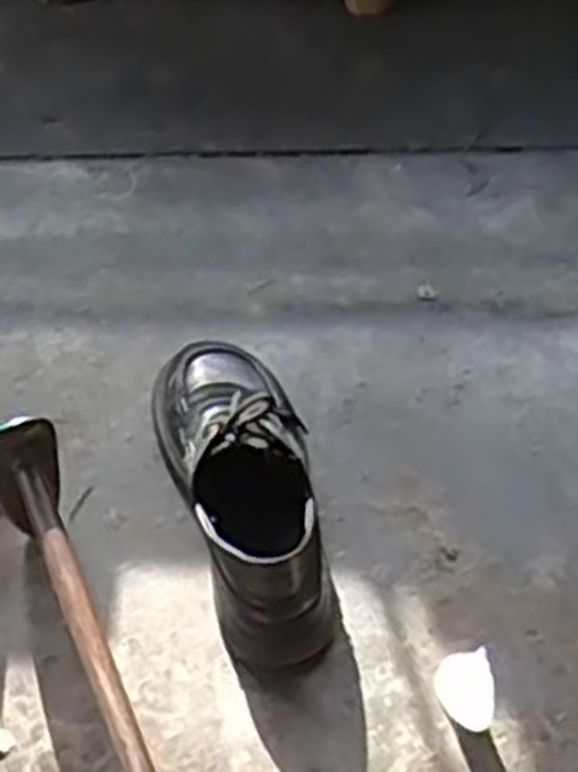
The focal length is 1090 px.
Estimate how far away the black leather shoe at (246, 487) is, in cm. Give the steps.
Edges: (199, 340), (308, 662)
Actual size across the view ≈ 24.4 cm
Apparent size = √((308 − 199)² + (662 − 340)²) = 340 px
Distance from the camera = focal length × actual size ÷ apparent size = 1090 × 24.4 ÷ 340 = 78.2 cm
